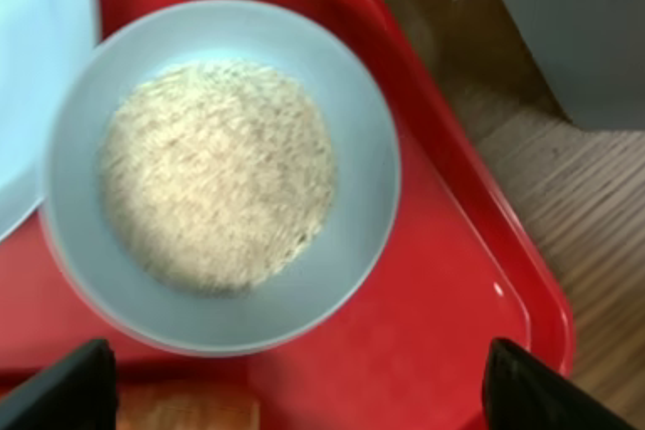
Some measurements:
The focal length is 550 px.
Sideways direction to move the gripper toward the bowl at (212, 29)? Return JSON.
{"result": "left"}
To widen the gap from the bowl at (212, 29), which vertical direction should the gripper move in the picture? Return JSON.
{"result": "down"}
